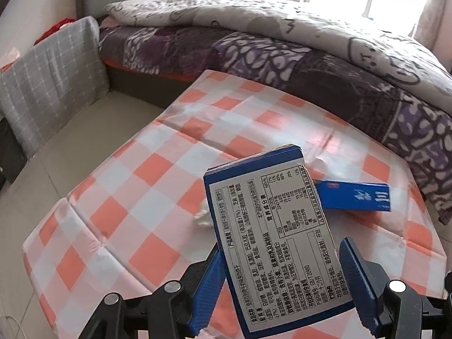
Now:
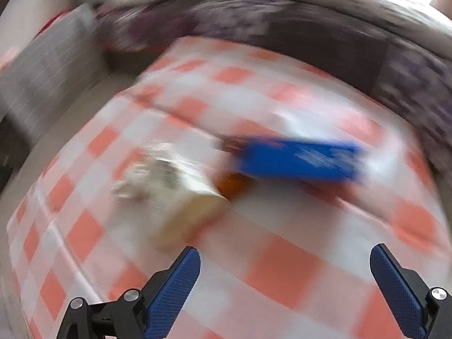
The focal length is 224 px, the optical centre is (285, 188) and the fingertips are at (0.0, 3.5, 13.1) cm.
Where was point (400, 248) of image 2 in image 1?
[411, 254]
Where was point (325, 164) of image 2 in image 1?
[371, 202]
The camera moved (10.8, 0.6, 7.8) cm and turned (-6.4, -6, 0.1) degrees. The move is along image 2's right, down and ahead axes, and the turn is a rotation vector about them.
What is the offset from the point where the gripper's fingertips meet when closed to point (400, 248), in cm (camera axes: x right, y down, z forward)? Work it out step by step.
Match in image 1: (411, 254)
Lens distortion: too large to triangulate
Depth ~ 20.9 cm
Right of the camera ~ 12.2 cm
Down from the camera ~ 6.4 cm
Offset = (right, down, depth) - fingertips = (12.2, 6.4, 20.9) - (0.0, 3.5, 13.1) = (12.2, 2.9, 7.8) cm
Between the fingers? no
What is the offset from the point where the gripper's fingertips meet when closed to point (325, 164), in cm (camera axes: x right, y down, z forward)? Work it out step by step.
Match in image 1: (371, 202)
Lens distortion: small
Corrected for the turn = (371, 202) rotated by (6.4, 6, -0.1) degrees = (399, 177)
Disparity in x = 399 - 325 = 74 px
Pixels from centre = 399 - 285 = 114 px
Depth = (focal length * move right - pixels from centre * move ahead) / disparity = (224 * 10.8 - 114 * 7.8) / 74 = (2419.2 - 889.2) / 74 = 1530 / 74 = 20.7 cm
Right of the camera = (x - centre x) * depth / focal length = (325 - 285) * 20.7 / 224 = 3.7 cm
Down from the camera = (y - centre y) * depth / focal length = (164 - 188) * 20.7 / 224 = -2.2 cm
Offset = (right, down, depth) - fingertips = (3.7, -2.2, 20.7) - (0.0, 3.5, 13.1) = (3.7, -5.7, 7.6) cm
Between the fingers? no
